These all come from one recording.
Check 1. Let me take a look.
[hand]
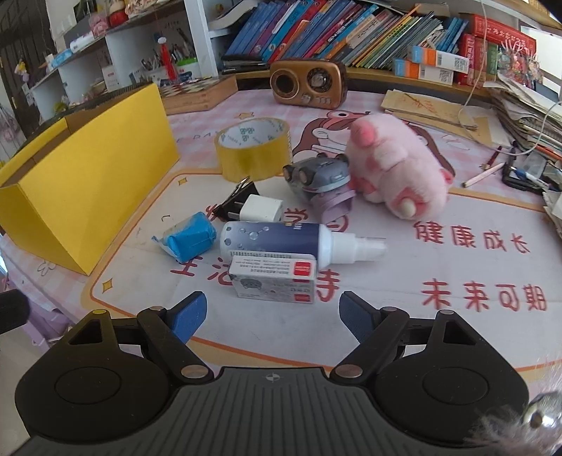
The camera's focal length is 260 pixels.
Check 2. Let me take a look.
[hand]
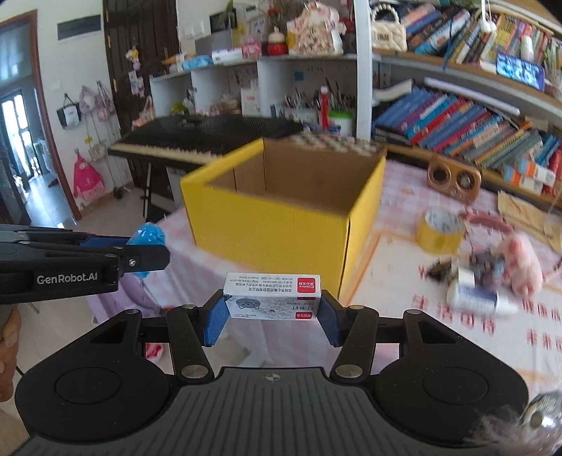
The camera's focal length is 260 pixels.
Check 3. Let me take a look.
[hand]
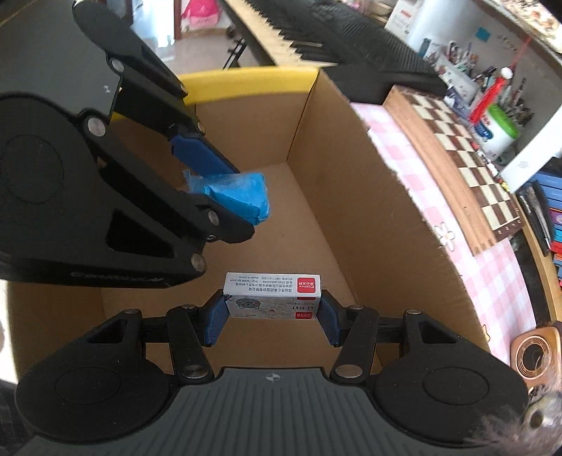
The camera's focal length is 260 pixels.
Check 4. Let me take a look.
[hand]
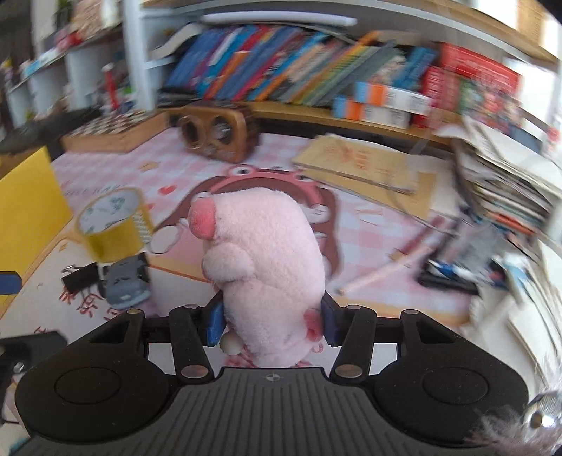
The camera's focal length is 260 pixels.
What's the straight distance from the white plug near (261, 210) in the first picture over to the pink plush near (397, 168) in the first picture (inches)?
4.5 inches
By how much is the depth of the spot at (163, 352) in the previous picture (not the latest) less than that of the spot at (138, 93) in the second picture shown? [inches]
60.4 inches
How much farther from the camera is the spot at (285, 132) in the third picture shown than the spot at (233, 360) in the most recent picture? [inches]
2.1 inches
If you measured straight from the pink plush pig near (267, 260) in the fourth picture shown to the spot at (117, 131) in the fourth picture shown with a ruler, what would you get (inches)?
20.0 inches
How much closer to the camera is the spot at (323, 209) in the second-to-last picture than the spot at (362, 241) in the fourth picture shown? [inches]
1.6 inches
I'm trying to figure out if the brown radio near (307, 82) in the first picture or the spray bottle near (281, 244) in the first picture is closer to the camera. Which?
the spray bottle
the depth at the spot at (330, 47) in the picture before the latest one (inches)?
16.2 inches
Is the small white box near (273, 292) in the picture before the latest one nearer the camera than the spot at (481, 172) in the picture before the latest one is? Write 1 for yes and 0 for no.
1
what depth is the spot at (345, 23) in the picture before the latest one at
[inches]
17.6 inches
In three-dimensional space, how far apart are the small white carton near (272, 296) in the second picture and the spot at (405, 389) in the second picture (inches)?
3.3 inches
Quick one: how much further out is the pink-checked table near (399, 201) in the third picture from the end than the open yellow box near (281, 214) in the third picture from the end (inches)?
8.7 inches
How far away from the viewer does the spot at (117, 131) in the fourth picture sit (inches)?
17.4 inches
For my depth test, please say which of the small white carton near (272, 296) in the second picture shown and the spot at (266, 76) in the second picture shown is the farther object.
the spot at (266, 76) in the second picture shown
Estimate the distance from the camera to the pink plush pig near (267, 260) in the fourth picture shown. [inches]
4.3 inches
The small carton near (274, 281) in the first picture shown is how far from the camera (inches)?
6.3 inches
